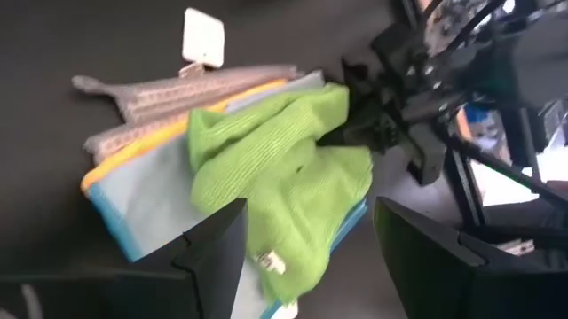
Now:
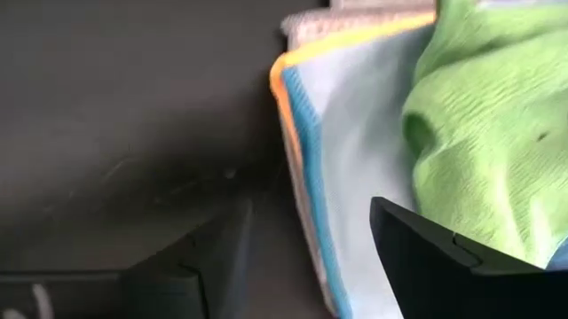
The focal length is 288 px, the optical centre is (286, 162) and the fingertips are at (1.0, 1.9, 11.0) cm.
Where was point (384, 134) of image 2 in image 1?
[183, 211]
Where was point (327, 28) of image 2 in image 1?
[124, 140]
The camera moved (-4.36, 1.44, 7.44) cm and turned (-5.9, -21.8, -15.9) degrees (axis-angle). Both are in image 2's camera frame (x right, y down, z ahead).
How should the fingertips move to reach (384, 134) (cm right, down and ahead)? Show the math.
Match in image 1: (183, 211)
Lens distortion: small
Without the rotation = (183, 211) rotated by (5.9, 21.8, 15.9) degrees = (291, 166)
Shift in x = 291 − 384 = -93 px
Pixels from centre = 291 − 286 = 5 px
Depth = (focal length × move right − pixels from centre × move ahead) ÷ shift = (288 × (-4.36) − 5 × 7.44) ÷ (-93) = (-1255.68 − 37.2) ÷ (-93) = -1292.88 ÷ (-93) = 13.9 cm
Right of the camera = (x − centre x) × depth ÷ focal length = (384 − 286) × 13.9 ÷ 288 = 4.7 cm
Down from the camera = (y − centre y) × depth ÷ focal length = (134 − 162) × 13.9 ÷ 288 = -1.4 cm
From the fingertips = (right, down, depth) − fingertips = (4.7, -1.4, 13.9) − (1.0, 1.9, 11.0) = (3.7, -3.3, 2.9) cm
Between the fingers? no
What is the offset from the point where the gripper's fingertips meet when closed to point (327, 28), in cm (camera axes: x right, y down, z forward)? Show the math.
Match in image 1: (124, 140)
Lens distortion: small
Without the rotation = (124, 140) rotated by (5.9, 21.8, 15.9) degrees = (259, 89)
Shift in x = 259 − 327 = -68 px
Pixels from centre = 259 − 286 = -27 px
Depth = (focal length × move right − pixels from centre × move ahead) ÷ shift = (288 × (-4.36) − (-27) × 7.44) ÷ (-68) = (-1255.68 − (-200.88)) ÷ (-68) = -1054.8 ÷ (-68) = 15.5 cm
Right of the camera = (x − centre x) × depth ÷ focal length = (327 − 286) × 15.5 ÷ 288 = 2.2 cm
Down from the camera = (y − centre y) × depth ÷ focal length = (28 − 162) × 15.5 ÷ 288 = -7.2 cm
From the fingertips = (right, down, depth) − fingertips = (2.2, -7.2, 15.5) − (1.0, 1.9, 11.0) = (1.2, -9.1, 4.5) cm
Between the fingers? no
